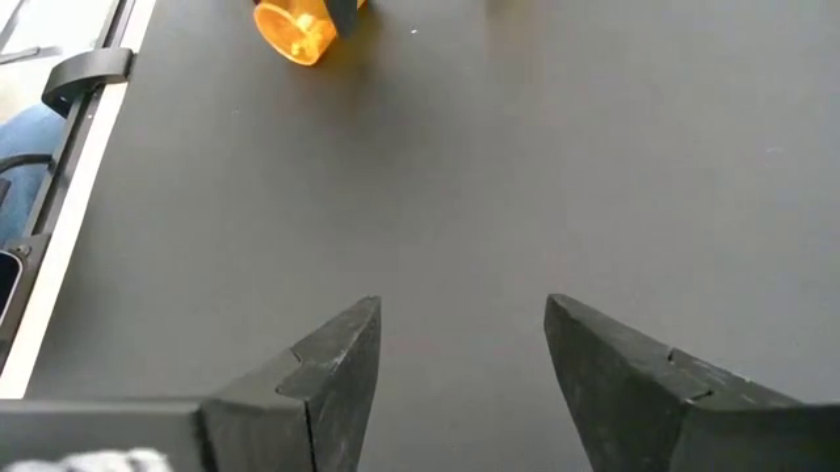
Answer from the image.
Depth to the orange bottle, please. Use centimeters.
=> 22.2
The gripper needs to line up with the orange bottle; what side-to-side move does that take? Use centimeters.
=> 7.7 left
